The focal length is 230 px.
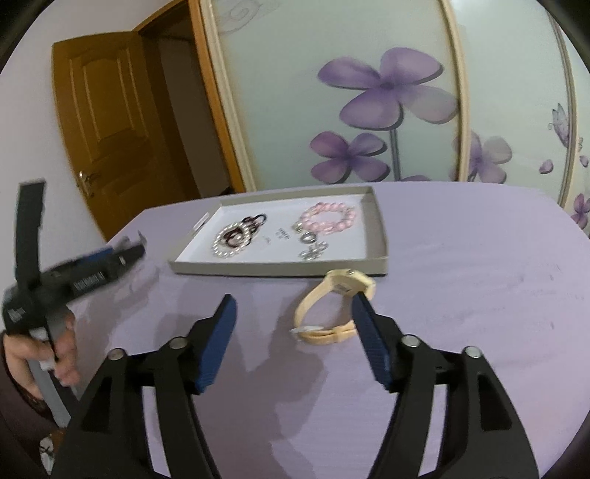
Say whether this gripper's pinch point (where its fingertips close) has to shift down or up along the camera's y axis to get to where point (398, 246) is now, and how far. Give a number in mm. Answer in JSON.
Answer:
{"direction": "up", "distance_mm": 27}

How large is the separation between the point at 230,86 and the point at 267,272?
720 millimetres

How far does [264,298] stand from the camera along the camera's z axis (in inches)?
9.60

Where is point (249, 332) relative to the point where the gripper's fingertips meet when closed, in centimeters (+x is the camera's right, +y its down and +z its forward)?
(-4.6, 5.6, 7.9)

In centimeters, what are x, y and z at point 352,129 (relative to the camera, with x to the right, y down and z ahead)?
(19.1, -36.4, 67.3)

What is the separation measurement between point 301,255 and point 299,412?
0.625 feet

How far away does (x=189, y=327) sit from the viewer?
22.3cm

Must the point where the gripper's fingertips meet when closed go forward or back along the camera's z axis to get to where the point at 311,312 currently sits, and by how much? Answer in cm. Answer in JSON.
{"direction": "forward", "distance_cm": 8.8}

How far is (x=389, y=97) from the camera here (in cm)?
57.7

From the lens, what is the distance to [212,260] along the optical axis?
0.32m

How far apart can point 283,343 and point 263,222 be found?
0.744 feet

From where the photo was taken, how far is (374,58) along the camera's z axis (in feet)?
1.66

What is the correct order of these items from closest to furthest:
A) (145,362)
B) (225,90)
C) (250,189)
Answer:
(145,362) → (225,90) → (250,189)

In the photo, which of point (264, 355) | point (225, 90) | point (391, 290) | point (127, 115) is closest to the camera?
point (264, 355)

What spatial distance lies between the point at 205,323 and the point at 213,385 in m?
0.13

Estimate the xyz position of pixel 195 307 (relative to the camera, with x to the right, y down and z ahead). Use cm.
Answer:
(-12.0, 8.2, 24.7)

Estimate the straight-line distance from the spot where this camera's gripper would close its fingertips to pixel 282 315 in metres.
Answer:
0.10

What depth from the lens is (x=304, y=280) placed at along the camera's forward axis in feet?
0.84

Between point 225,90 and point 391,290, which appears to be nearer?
point 391,290

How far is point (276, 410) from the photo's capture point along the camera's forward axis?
140mm

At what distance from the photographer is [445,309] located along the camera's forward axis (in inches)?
7.07

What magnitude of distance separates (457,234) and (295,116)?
2.060 feet

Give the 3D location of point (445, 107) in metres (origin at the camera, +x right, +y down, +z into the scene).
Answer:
(0.503, -0.439, 0.538)

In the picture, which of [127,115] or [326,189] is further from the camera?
[127,115]

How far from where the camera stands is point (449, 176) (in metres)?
0.68

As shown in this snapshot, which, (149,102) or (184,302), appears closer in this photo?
(184,302)

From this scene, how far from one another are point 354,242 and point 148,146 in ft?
5.53
